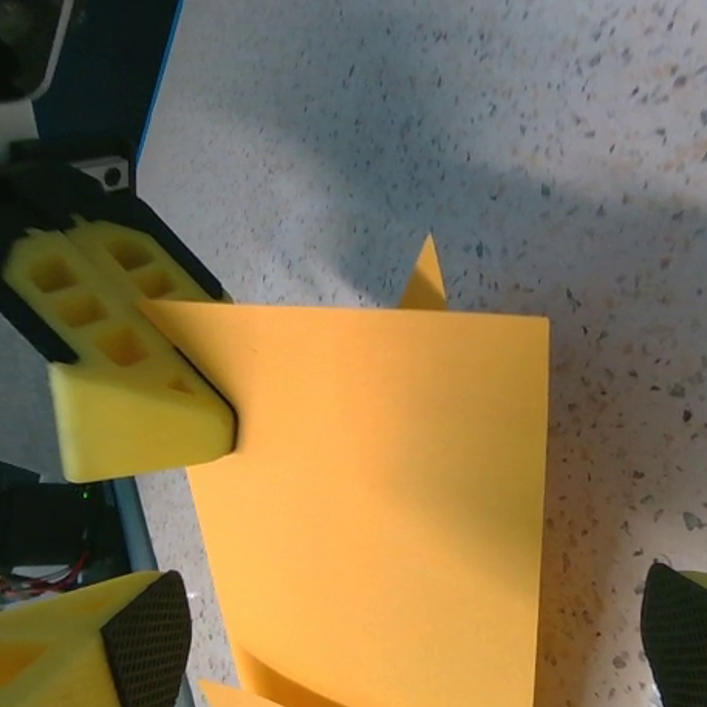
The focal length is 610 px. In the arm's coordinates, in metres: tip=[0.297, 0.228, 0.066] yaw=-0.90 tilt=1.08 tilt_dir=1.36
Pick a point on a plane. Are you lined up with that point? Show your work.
Plane: at (390, 511)
Where the gripper would land, going straight down: (533, 594)
Gap right in the image ≈ -0.025 m
Gap up in the image ≈ 0.016 m
Image right, in the arm's axes = (cos(yaw), sin(yaw)) = (cos(-0.90), sin(-0.90)) = (0.622, -0.783)
Image up, in the arm's axes = (-sin(yaw), cos(yaw)) = (0.783, 0.622)
Move = gap right × image right + gap up × image up = -0.025 × (0.622, -0.783) + 0.016 × (0.783, 0.622) = (-0.003, 0.030) m
New position = tip + move = (0.297, 0.228) + (-0.003, 0.030) = (0.294, 0.258) m
Length of the move = √((-0.003)² + 0.030²) = 0.030 m
Lined up (within 0.02 m)? 0.030 ≥ 0.02, so no
